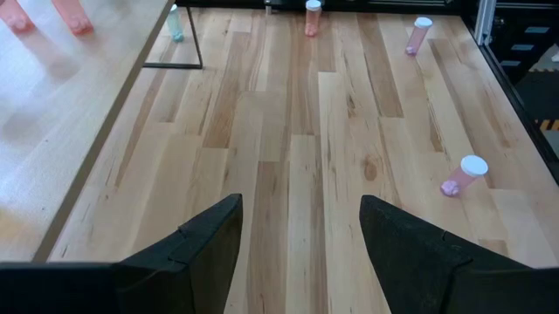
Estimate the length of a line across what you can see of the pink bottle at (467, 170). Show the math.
Physical size ≈ 6.4 cm
Endpoints: (441, 190), (482, 160)
Size in pixels = sqrt((482 - 441)^2 + (190 - 160)^2) = 51 px
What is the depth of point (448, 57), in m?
0.524
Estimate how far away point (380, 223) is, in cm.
8.9
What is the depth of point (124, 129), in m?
0.419
